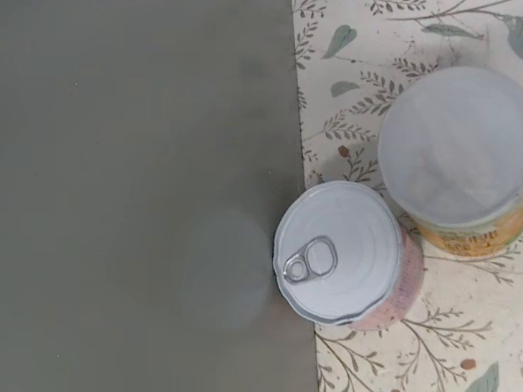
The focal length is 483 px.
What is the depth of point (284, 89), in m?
0.351
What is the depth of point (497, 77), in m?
0.229
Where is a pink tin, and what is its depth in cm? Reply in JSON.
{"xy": [338, 254], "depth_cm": 26.3}
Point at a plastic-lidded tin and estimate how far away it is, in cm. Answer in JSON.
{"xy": [461, 150], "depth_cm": 22.7}
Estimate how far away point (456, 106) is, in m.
0.233
